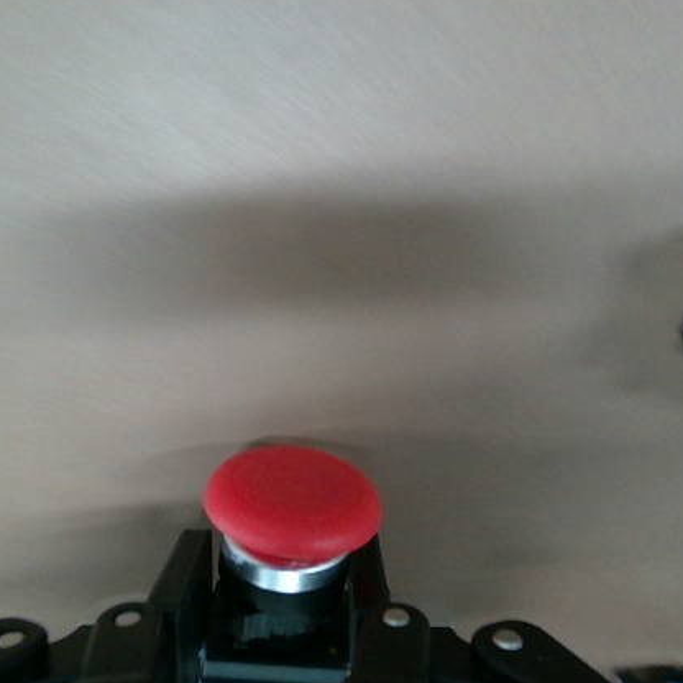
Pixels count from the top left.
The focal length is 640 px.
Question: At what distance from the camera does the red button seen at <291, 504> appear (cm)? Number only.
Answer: 13.8

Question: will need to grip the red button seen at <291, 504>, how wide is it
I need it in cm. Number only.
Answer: 3.9

